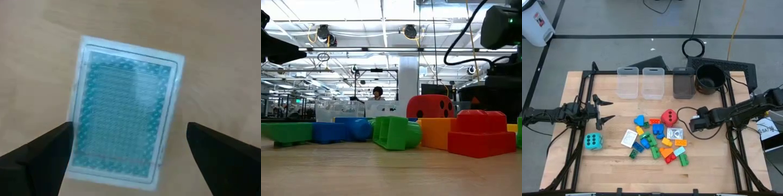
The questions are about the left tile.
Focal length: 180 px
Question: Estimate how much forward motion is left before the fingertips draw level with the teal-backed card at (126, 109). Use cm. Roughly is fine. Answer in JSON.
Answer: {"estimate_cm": 1}

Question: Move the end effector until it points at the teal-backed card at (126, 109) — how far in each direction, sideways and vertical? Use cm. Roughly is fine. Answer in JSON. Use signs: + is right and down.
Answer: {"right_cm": 0, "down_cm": -1}

